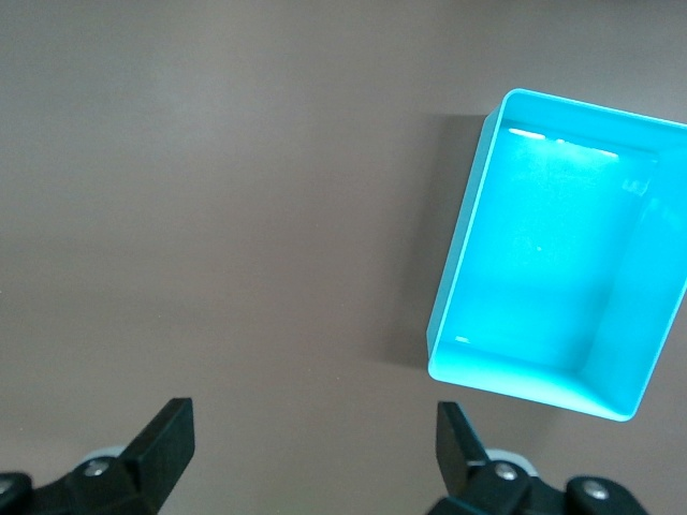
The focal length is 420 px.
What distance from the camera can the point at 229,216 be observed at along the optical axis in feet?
1.811

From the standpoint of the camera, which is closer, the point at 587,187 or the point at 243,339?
the point at 587,187

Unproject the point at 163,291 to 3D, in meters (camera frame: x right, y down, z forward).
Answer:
(-0.255, 0.045, 0.578)

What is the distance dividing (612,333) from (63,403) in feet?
2.571

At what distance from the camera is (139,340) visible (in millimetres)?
595

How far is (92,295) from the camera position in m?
0.585

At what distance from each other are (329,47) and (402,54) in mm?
89

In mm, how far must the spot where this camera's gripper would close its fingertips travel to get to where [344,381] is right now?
440

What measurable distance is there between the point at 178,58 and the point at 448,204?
38.7cm

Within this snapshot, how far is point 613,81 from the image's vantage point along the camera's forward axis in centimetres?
49.3

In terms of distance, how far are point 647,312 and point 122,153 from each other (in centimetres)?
67.9

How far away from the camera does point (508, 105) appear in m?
0.456

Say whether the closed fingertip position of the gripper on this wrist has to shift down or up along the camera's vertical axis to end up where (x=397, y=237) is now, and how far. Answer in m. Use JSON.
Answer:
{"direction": "up", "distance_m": 0.088}

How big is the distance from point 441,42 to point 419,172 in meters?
0.155

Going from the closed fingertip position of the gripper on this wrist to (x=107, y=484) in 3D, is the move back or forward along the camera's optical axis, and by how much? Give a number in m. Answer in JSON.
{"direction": "back", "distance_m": 0.064}

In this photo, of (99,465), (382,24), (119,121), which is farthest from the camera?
(119,121)

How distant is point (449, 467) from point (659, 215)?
1.679 feet

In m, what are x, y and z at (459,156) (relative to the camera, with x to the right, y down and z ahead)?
(0.143, -0.130, 0.521)

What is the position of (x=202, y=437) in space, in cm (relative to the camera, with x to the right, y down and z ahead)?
(-21.6, 26.7, 61.9)

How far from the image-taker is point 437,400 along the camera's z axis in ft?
1.921

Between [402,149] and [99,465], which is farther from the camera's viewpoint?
[402,149]

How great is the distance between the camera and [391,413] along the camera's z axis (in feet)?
1.947

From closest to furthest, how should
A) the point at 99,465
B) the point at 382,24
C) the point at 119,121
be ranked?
the point at 99,465, the point at 382,24, the point at 119,121

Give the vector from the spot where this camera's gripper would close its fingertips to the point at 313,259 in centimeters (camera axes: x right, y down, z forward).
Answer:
(-3.2, -6.0, 39.3)

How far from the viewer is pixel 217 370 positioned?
596 millimetres

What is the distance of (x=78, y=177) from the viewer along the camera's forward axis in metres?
0.553

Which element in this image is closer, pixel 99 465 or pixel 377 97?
pixel 99 465
